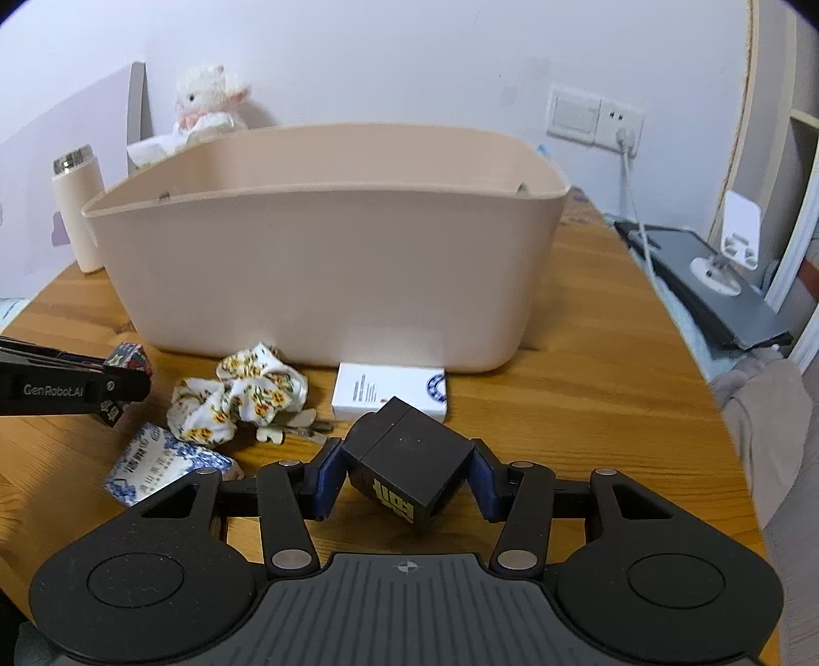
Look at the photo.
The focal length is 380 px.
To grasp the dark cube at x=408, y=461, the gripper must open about 4.0 cm.
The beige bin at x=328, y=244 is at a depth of 16.0 cm.
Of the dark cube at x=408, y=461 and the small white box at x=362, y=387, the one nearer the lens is the dark cube.
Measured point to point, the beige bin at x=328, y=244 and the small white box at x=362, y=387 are 8.0 cm apart.
